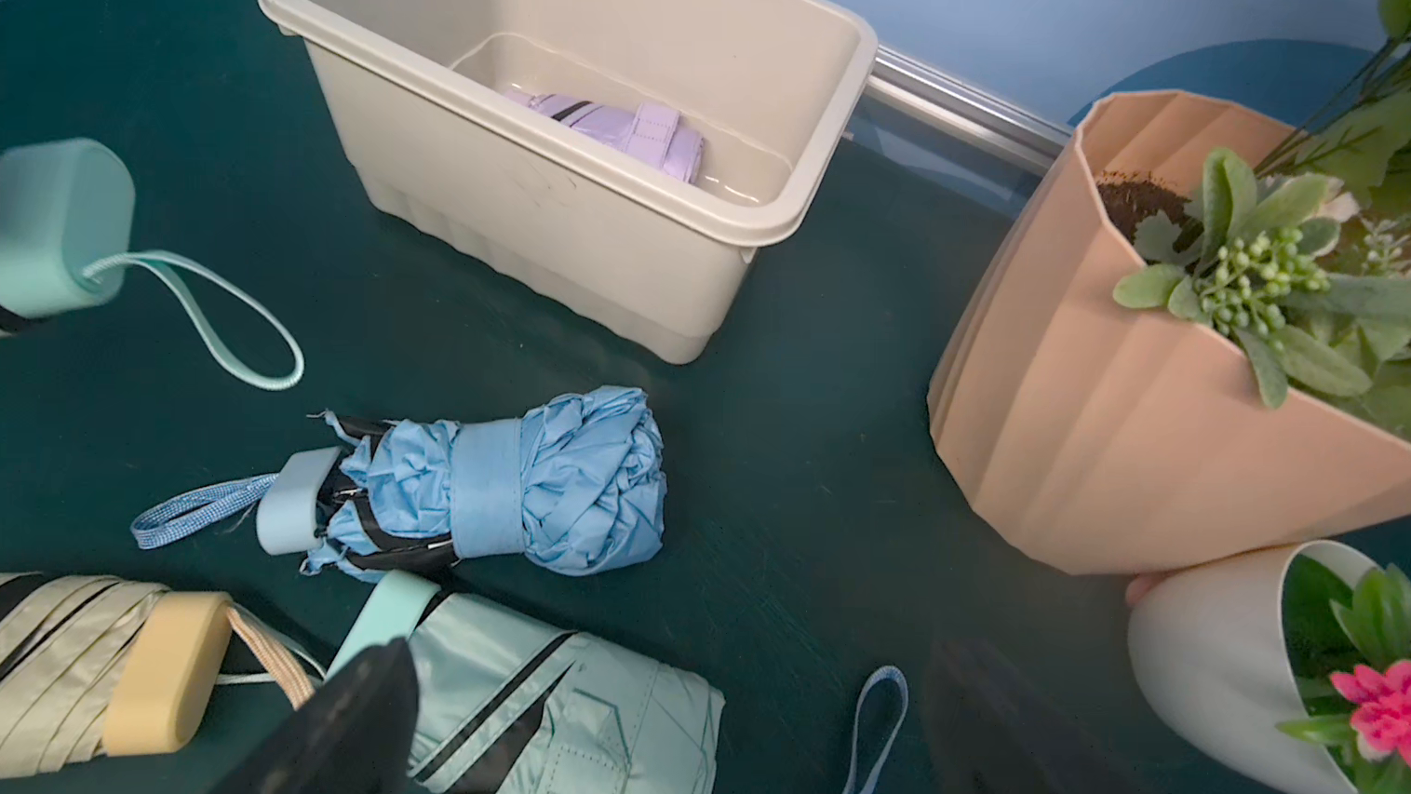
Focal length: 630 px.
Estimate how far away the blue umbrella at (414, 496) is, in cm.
29.9
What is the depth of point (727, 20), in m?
0.417
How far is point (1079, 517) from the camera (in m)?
0.312
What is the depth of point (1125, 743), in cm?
31.7
